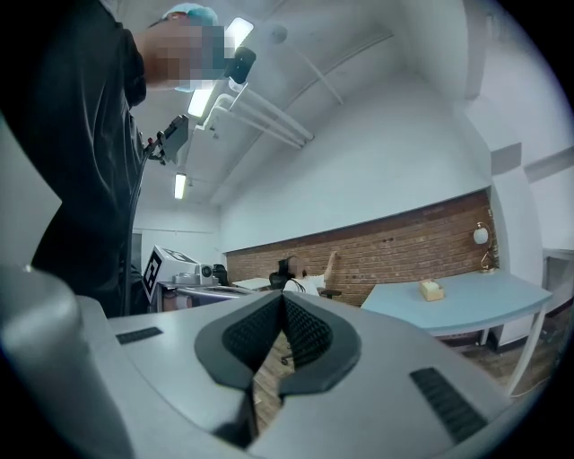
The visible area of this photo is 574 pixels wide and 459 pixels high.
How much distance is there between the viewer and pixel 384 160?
3.523 feet

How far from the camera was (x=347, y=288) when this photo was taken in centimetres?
141.3

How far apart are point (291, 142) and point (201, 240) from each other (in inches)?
148.99

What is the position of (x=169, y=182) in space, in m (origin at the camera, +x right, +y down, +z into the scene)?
(-2.994, -1.114, 2.747)

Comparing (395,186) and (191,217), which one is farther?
(191,217)

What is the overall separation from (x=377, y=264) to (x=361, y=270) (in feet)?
0.595

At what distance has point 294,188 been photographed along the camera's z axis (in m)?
1.928

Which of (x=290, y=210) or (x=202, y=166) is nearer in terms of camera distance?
(x=290, y=210)

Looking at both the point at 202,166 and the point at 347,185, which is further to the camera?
the point at 202,166

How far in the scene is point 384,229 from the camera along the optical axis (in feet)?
3.888

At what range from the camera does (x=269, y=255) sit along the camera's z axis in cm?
251.5

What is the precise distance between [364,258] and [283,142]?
84.73 inches

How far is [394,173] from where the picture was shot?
1015 mm

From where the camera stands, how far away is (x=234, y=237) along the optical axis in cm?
341.3

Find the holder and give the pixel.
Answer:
(431,290)

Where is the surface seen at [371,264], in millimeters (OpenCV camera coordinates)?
(905, 413, 1249)

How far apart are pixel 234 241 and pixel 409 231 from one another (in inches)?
137.12

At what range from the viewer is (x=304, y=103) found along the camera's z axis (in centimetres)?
143.5
